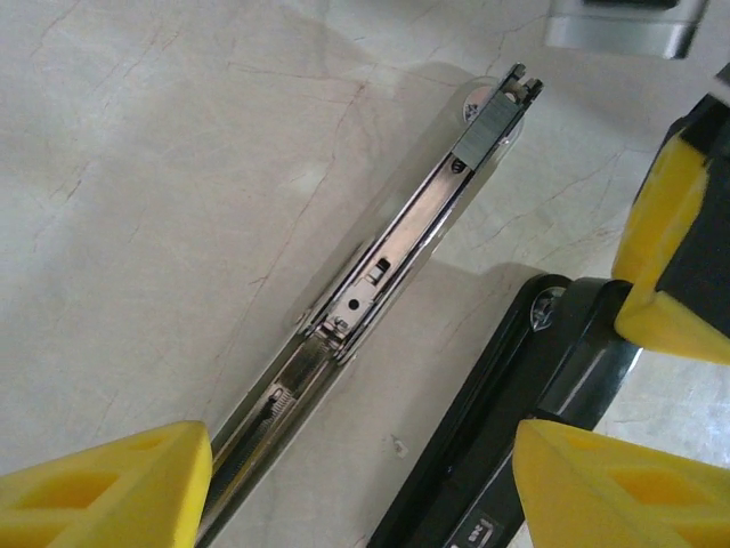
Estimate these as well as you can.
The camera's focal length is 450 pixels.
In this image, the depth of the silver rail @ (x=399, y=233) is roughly 171 mm.
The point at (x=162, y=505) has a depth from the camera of 72 mm.
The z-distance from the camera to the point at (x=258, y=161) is 188 mm.
